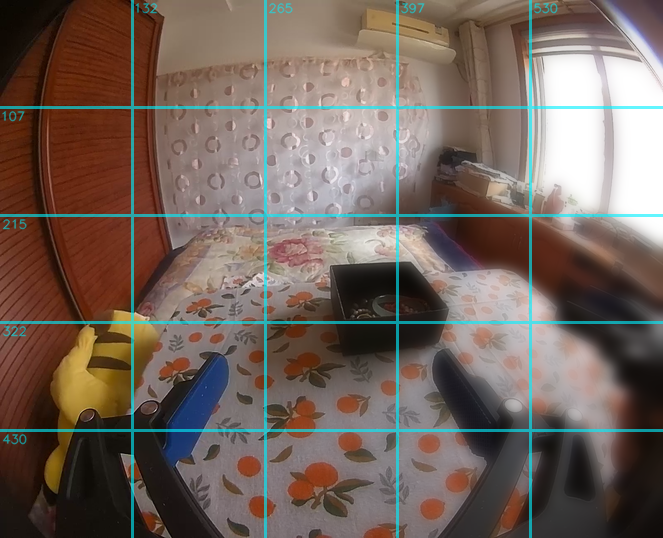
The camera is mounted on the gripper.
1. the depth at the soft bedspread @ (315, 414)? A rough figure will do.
Roughly 22 cm
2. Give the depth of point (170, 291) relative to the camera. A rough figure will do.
Roughly 77 cm
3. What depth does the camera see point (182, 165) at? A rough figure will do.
Roughly 173 cm
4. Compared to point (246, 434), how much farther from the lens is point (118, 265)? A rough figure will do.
Roughly 52 cm
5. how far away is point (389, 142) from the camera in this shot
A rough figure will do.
Roughly 192 cm
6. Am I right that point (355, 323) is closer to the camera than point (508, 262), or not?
Yes
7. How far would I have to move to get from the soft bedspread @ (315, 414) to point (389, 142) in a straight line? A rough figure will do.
Roughly 221 cm
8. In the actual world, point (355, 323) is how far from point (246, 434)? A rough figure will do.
Roughly 16 cm
